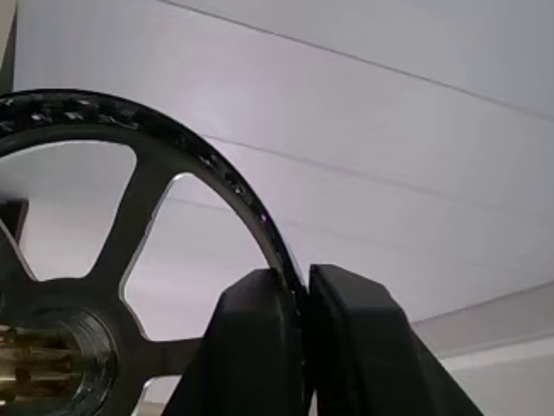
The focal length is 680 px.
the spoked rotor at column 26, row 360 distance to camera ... 8.9 cm
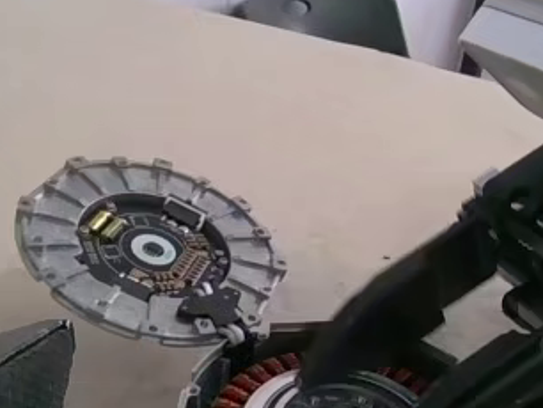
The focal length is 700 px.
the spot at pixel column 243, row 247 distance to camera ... 24.0 cm
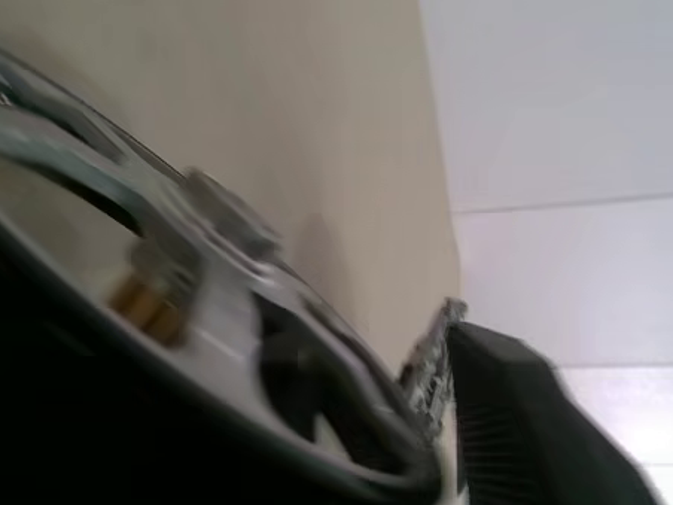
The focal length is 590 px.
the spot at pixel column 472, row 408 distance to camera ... 8.8 cm
